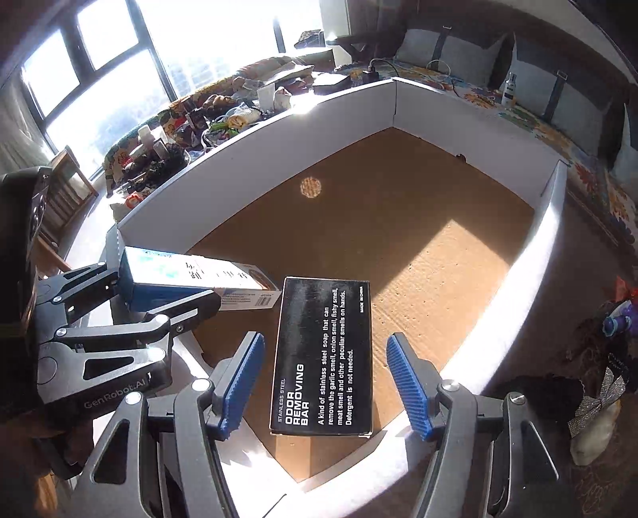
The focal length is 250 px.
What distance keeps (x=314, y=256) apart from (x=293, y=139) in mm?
160

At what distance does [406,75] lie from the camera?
78.2 centimetres

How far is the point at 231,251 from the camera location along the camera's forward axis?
0.273 metres

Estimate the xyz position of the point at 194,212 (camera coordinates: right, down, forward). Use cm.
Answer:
(-15.2, -7.2, 25.6)

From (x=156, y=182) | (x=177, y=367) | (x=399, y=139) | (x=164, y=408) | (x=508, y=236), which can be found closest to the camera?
(x=164, y=408)

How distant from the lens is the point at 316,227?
275mm

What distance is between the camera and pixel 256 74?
0.793 metres

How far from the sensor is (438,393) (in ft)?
0.230

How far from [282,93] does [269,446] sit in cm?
67.8

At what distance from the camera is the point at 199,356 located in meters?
0.201

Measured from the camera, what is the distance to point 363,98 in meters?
0.298

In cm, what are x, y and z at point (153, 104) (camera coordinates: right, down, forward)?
(-197.4, -195.9, 180.9)

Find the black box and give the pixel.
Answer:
(324, 354)

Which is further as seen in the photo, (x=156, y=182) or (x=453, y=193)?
(x=156, y=182)

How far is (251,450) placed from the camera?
159mm

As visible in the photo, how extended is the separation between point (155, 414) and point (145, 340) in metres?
0.052

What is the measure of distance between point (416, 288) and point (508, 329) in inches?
4.91

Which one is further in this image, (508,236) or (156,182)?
(156,182)
